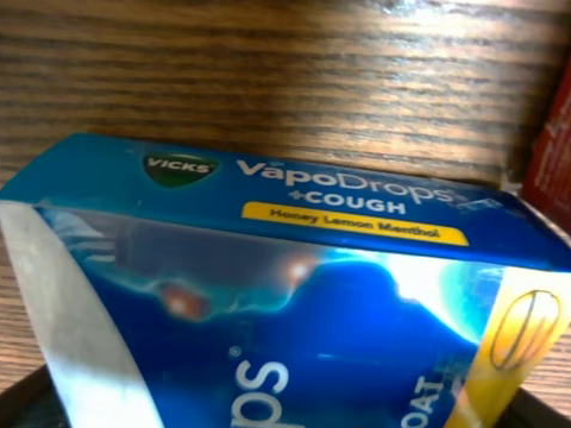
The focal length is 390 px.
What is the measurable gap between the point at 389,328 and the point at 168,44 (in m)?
0.06

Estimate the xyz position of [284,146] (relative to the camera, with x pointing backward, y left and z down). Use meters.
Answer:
(-0.071, 0.000, -0.012)

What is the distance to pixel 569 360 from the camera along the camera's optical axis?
9.9 cm

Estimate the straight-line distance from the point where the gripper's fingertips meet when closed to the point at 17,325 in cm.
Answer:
6.5

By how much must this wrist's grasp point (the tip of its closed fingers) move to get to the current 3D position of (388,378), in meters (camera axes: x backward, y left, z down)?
(0.036, -0.020, -0.009)

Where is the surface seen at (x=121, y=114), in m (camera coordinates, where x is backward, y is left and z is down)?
(-0.069, 0.030, -0.018)

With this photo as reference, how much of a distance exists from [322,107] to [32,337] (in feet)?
0.31

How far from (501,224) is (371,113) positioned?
28 mm

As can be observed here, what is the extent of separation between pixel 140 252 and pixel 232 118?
1.19 inches

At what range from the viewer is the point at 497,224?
62 mm

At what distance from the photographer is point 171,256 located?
5.1 centimetres

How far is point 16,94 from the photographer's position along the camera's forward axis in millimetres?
67

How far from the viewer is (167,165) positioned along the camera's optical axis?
0.208ft

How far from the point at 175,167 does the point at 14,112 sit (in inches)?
1.35

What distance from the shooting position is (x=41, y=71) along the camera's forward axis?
0.07 m

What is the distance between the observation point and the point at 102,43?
0.06m

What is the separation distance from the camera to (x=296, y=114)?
0.07 metres

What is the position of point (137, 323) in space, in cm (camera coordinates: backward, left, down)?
(-5.5, 2.2, 1.6)

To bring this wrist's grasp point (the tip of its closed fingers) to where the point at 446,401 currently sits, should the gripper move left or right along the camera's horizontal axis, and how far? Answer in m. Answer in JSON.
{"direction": "right", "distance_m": 0.030}

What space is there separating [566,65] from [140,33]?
6.8 centimetres

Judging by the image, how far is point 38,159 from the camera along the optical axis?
59 millimetres
